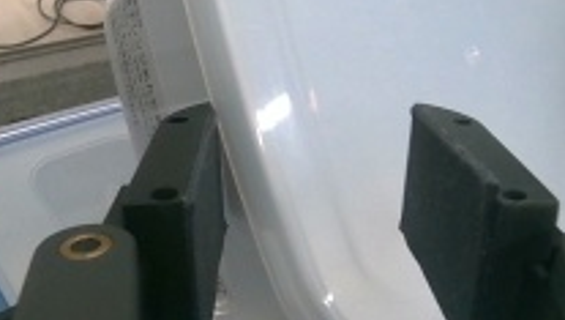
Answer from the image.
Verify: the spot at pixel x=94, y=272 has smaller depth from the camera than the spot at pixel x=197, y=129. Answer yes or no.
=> yes
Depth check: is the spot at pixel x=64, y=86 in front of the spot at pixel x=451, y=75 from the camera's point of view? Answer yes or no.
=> no
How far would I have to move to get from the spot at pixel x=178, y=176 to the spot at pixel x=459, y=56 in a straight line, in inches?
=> approx. 4.4 inches
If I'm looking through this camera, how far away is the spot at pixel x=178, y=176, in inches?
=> approx. 3.2 inches
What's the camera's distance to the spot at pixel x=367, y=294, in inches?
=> approx. 4.8 inches
